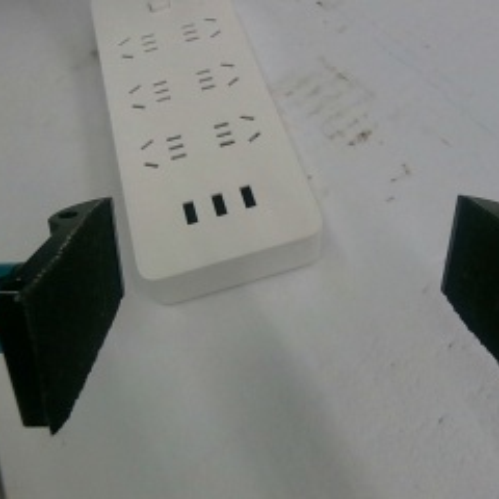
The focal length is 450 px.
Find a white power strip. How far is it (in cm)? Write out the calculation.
Pixel: (221, 206)
Edge pixels: (116, 155), (279, 122)
Span in pixels = √((279 − 116)² + (155 − 122)²) = 166 px
Actual span ≈ 8.4 cm
Depth = focal length × actual span ÷ span in pixels = 450 × 8.4 ÷ 166 = 22.8 cm
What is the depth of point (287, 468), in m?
0.183
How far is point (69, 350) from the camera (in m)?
0.084
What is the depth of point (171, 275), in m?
0.195
